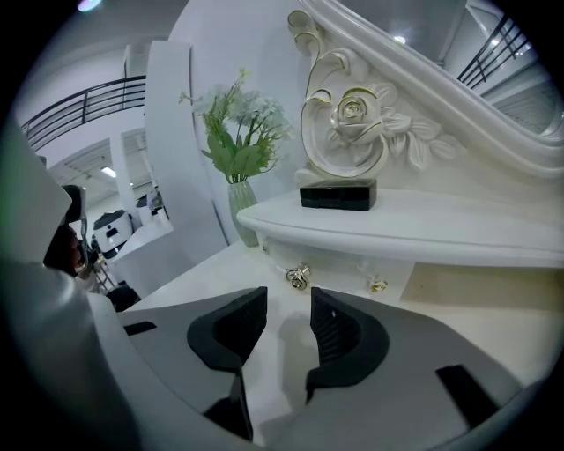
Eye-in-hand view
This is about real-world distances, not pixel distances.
Measured point to point, the point at <186, 299> and the point at <274, 335> are 0.158 m apart.
By my estimate, the point at <285, 301> is 0.138 m from the camera.
Measured from the camera, the closer of the point at <186, 299> and the point at <195, 132> is the point at <186, 299>.
The distance between the lens and the point at <210, 210> is 0.679 m.
In this photo, of the point at <274, 335> and the point at <193, 153>, the one closer to the camera is the point at <274, 335>.
